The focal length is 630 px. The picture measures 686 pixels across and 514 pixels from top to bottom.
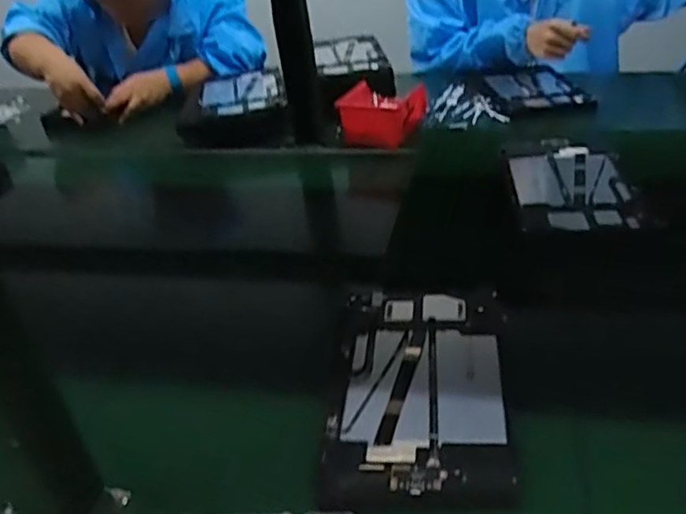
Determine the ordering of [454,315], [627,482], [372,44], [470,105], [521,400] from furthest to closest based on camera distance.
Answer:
1. [372,44]
2. [470,105]
3. [454,315]
4. [521,400]
5. [627,482]

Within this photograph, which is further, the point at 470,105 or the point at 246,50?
the point at 246,50

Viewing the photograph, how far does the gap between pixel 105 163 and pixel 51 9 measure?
320mm

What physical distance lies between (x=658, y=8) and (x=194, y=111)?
103.2cm

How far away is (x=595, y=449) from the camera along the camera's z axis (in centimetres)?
49.7

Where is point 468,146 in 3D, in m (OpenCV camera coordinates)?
(0.176, -0.155, 0.874)

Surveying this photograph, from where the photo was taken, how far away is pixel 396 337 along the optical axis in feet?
1.97

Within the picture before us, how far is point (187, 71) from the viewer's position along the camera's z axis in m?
1.29

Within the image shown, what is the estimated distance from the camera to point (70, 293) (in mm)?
722

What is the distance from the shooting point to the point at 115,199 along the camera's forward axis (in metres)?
1.32

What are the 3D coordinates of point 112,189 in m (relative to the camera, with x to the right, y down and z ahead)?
(-0.465, -0.137, 1.307)

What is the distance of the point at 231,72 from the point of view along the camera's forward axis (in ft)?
4.25

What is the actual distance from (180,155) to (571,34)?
807 mm

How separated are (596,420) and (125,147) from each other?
1.07 m

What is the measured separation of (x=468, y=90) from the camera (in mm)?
1202

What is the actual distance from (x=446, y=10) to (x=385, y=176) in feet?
1.65

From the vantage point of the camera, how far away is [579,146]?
33.49 inches

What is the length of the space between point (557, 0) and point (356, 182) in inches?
26.58

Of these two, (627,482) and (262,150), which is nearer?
(627,482)

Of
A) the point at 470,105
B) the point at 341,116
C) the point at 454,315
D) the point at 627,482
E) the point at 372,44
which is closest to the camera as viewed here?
the point at 627,482

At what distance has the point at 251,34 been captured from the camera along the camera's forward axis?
4.493 feet

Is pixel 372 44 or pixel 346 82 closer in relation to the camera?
pixel 346 82

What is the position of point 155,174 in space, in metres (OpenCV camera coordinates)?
(-0.387, -0.170, 1.335)
